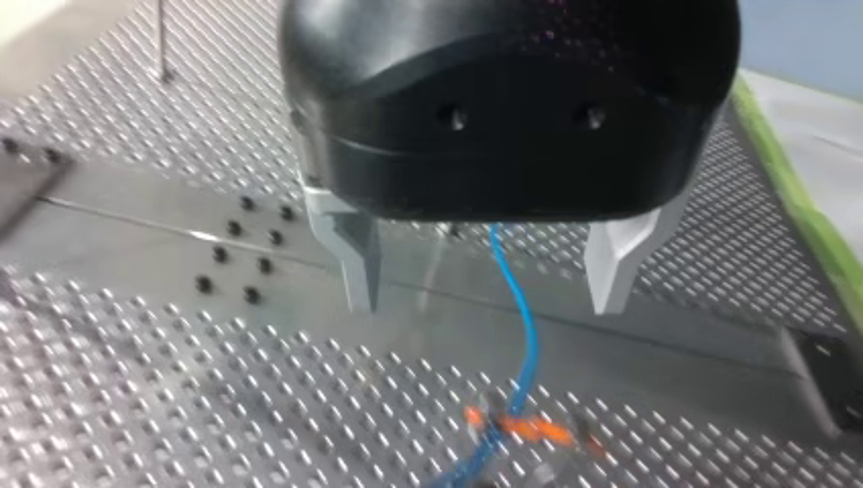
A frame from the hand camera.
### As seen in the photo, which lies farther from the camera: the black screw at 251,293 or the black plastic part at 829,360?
the black plastic part

